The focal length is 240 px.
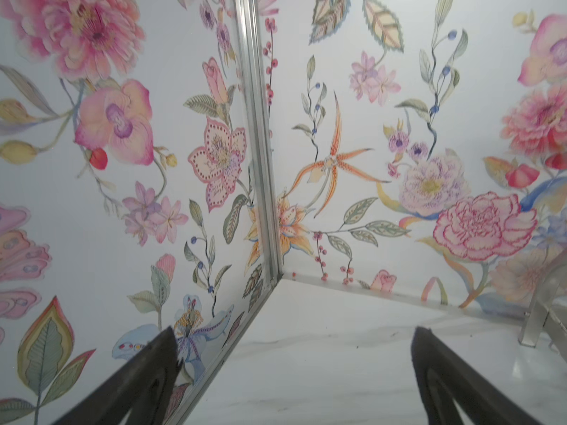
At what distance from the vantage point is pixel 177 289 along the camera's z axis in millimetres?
397

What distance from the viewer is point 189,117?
0.380 m

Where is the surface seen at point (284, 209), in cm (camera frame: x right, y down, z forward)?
(0.4, -0.8, 60.1)

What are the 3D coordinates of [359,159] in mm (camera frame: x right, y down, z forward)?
(161, -105, 488)

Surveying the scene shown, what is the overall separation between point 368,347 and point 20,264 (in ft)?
1.518

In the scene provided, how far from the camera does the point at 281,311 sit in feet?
1.678

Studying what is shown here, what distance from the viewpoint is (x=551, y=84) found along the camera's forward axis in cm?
33.8

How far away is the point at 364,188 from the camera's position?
0.505 m

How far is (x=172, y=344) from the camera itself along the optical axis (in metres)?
0.094

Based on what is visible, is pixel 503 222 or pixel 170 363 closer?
pixel 170 363

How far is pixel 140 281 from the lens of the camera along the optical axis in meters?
0.339

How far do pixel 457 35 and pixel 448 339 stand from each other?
18.83 inches

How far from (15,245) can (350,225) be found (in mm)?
506

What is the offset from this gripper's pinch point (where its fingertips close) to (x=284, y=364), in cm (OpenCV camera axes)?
(-0.2, 18.9, 31.0)

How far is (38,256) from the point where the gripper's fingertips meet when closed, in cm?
27.6

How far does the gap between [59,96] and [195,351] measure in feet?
1.305

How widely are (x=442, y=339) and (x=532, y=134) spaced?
356 mm

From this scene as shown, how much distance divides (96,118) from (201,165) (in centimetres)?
16.0

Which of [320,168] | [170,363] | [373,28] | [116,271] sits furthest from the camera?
[320,168]

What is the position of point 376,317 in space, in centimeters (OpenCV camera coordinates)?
(18.7, 19.5, 47.3)

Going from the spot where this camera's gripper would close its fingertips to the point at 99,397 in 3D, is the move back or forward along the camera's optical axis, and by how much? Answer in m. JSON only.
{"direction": "back", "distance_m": 0.028}

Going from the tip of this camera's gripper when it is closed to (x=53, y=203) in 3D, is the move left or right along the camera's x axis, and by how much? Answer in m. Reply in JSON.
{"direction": "left", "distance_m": 0.228}

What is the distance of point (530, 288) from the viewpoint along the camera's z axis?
43.4 cm

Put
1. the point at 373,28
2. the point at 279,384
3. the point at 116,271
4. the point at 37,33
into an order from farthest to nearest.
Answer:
1. the point at 373,28
2. the point at 279,384
3. the point at 116,271
4. the point at 37,33

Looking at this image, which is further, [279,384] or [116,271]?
[279,384]

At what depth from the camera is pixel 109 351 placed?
1.020ft

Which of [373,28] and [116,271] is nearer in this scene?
[116,271]
